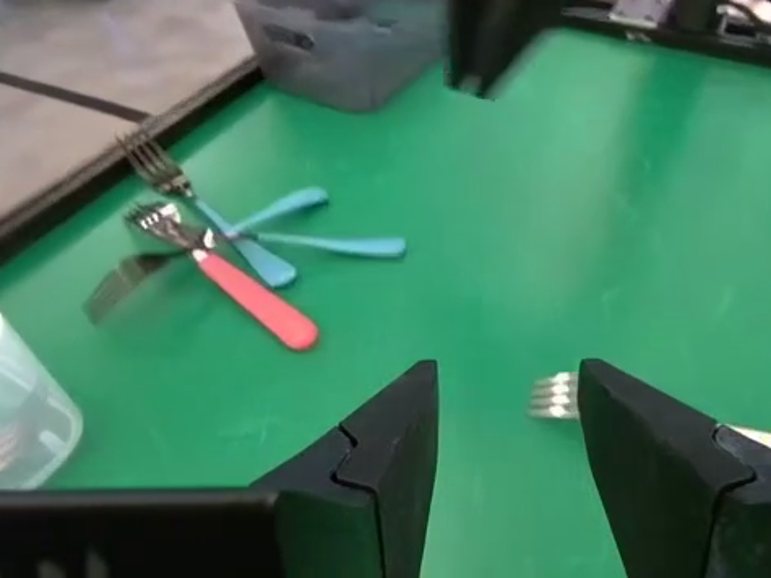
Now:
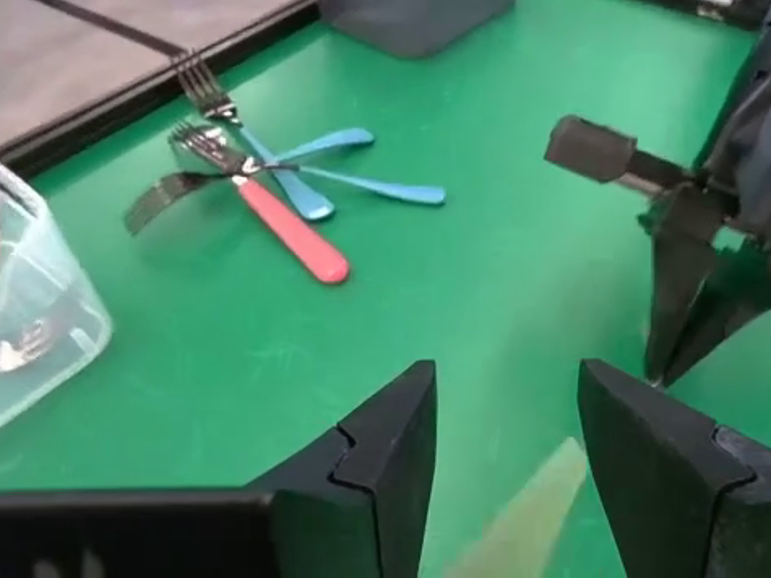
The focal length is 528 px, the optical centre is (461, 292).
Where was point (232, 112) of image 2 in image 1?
[186, 186]
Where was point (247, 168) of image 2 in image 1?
[207, 240]
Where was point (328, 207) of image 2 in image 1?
[291, 271]
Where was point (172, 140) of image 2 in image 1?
[127, 221]
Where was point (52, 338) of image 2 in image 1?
[20, 442]
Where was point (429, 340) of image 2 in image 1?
hidden
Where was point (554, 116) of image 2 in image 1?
[500, 156]
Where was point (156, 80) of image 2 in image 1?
[105, 162]
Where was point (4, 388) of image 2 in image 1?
out of view
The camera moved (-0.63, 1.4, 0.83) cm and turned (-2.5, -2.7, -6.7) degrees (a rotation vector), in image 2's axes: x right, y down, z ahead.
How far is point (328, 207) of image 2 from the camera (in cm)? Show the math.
In image 1: (291, 271)
Lens distortion: small
With the camera's turn undone = (291, 271) rotated by (2.5, 2.7, 6.7) degrees = (322, 230)
Shift in y = 230 − 207 = 23 px
Pixels from centre = 230 − 292 = -62 px
Depth = (focal length × move down − pixels from centre × move ahead) ÷ shift = (528 × 1.4 − (-62) × 0.83) ÷ 23 = (739.2 − (-51.46)) ÷ 23 = 790.66 ÷ 23 = 34.4 cm
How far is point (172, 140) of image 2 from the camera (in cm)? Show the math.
In image 1: (127, 221)
Lens distortion: small
With the camera's turn undone = (127, 221) rotated by (2.5, 2.7, 6.7) degrees = (170, 163)
Shift in y = 163 − 140 = 23 px
Pixels from centre = 163 − 292 = -129 px
Depth = (focal length × move down − pixels from centre × move ahead) ÷ shift = (528 × 1.4 − (-129) × 0.83) ÷ 23 = (739.2 − (-107.07)) ÷ 23 = 846.27 ÷ 23 = 36.8 cm
